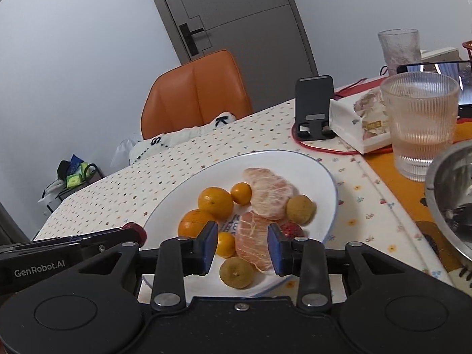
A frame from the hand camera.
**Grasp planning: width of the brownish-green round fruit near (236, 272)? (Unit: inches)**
About 1.2 inches across.

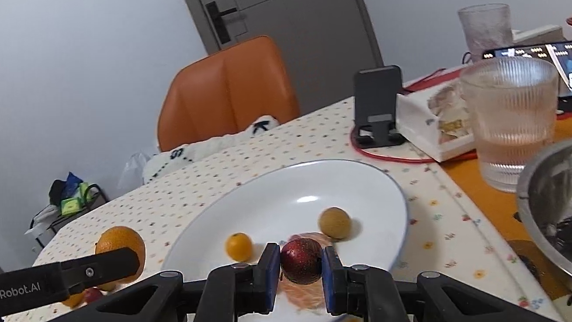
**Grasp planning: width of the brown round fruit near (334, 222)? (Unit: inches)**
About 1.2 inches across.

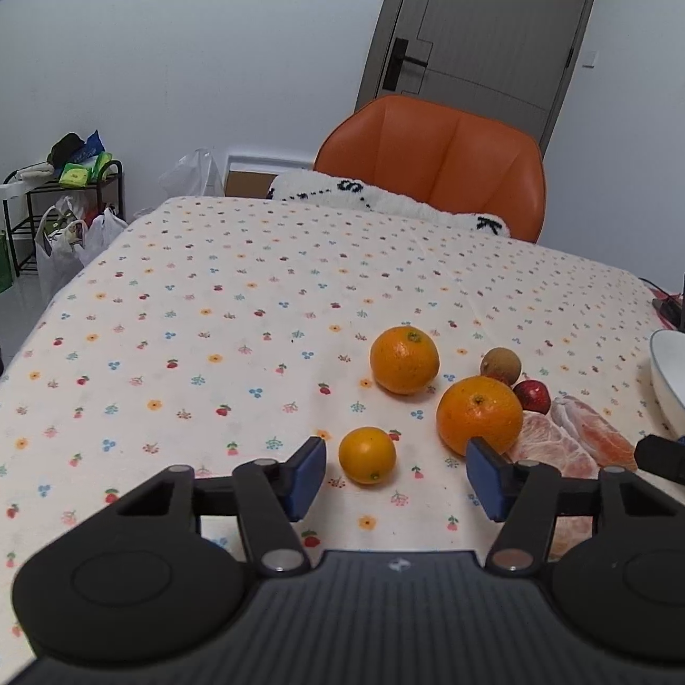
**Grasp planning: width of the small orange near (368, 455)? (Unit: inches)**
About 1.0 inches across.

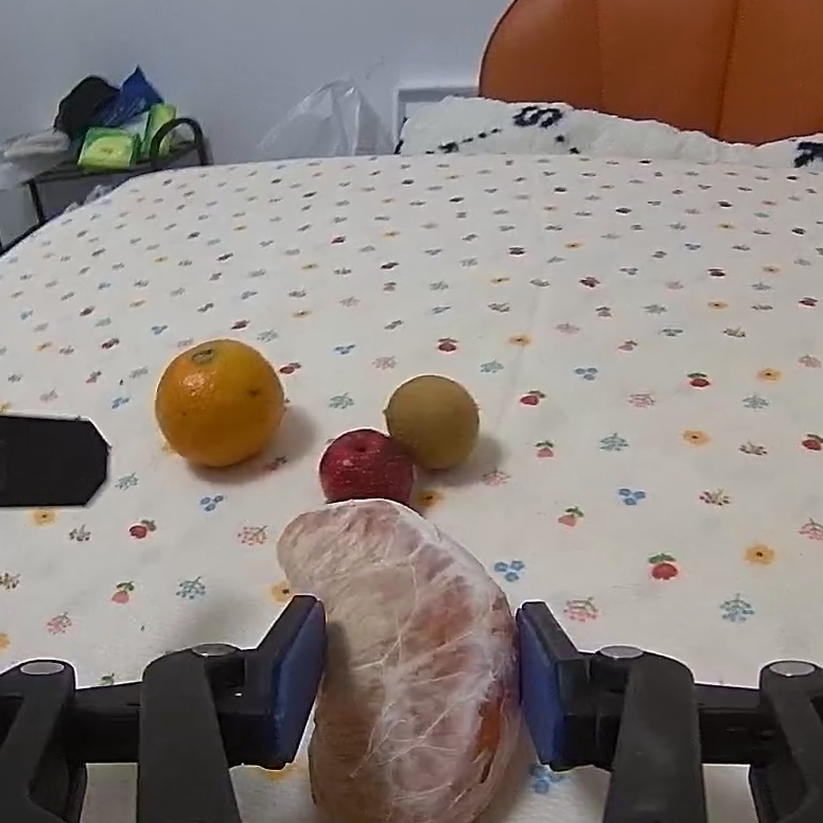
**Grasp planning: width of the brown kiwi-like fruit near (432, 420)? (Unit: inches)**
About 1.1 inches across.

